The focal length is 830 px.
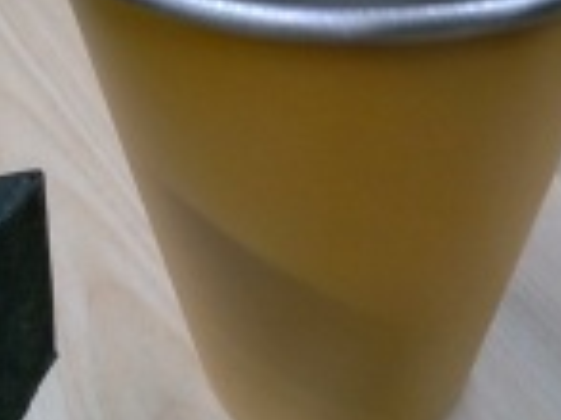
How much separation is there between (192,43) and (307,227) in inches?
1.22

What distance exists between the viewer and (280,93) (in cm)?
8.6

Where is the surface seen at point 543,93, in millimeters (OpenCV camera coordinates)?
(30, -13, 93)

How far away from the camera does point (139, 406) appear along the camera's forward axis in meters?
0.176

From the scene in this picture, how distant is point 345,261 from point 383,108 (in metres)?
0.030

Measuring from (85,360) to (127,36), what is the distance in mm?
110

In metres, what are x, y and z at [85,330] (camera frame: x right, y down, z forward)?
(-0.043, 0.027, 0.189)

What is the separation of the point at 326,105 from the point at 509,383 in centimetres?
11.1

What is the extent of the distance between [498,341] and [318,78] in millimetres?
118

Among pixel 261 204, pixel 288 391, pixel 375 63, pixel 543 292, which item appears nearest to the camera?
pixel 375 63

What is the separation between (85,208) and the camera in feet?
0.703

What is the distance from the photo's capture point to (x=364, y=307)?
120 millimetres

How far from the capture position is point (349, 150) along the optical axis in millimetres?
92

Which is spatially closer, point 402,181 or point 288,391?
point 402,181

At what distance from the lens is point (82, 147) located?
0.754ft

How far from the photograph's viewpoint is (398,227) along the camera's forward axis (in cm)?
10.5

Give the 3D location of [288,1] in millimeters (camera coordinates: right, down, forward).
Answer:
(2, -41, 162)

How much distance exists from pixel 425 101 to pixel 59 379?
4.85 inches

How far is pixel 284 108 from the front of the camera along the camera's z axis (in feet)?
0.287

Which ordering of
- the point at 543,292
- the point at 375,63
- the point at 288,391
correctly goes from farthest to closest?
the point at 543,292
the point at 288,391
the point at 375,63

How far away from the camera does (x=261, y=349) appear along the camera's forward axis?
13.7 cm

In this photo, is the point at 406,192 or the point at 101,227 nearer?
the point at 406,192
